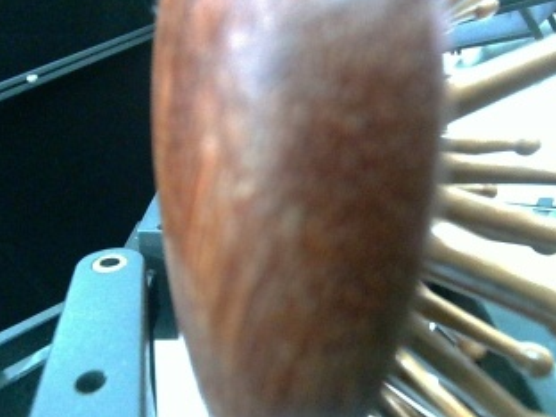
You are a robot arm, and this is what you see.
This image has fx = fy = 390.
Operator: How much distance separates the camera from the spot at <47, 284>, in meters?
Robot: Maybe 1.155 m.
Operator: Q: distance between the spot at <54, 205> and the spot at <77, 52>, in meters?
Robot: It comes to 0.455 m.
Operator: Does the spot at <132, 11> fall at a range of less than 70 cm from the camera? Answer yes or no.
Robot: no
